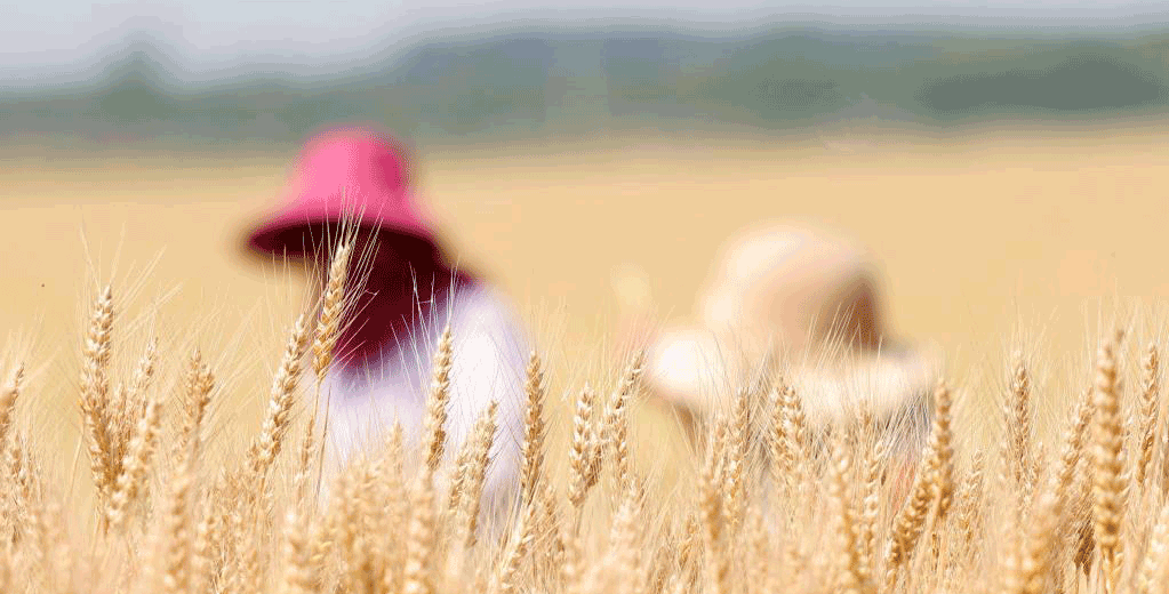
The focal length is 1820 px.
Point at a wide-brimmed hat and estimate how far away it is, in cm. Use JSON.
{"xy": [793, 331], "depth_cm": 290.2}
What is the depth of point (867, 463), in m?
1.667
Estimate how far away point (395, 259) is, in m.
3.043
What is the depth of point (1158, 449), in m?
1.678
